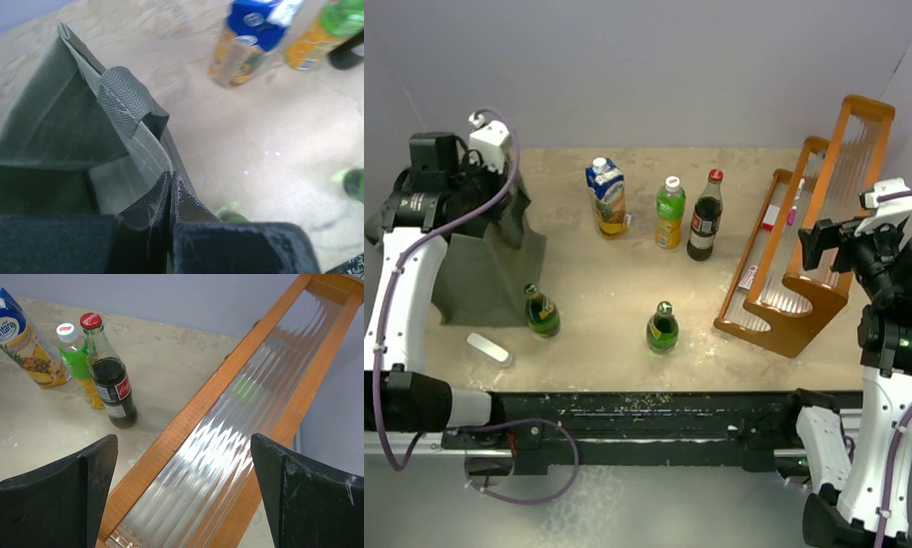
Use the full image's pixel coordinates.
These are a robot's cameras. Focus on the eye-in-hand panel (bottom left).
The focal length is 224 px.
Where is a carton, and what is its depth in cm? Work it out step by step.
Pixel: (28, 348)
Endpoints: (9, 356), (37, 331)
Apparent size = √((37 − 9)² + (356 − 331)²) = 38 px
Actual size ≈ 7.5 cm
Depth = focal length × actual size ÷ apparent size = 224 × 7.5 ÷ 38 = 44.2 cm
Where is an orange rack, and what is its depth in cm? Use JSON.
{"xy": [239, 417], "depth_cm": 24.5}
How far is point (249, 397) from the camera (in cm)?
25.8
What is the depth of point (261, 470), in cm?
12.9
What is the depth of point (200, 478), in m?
0.21
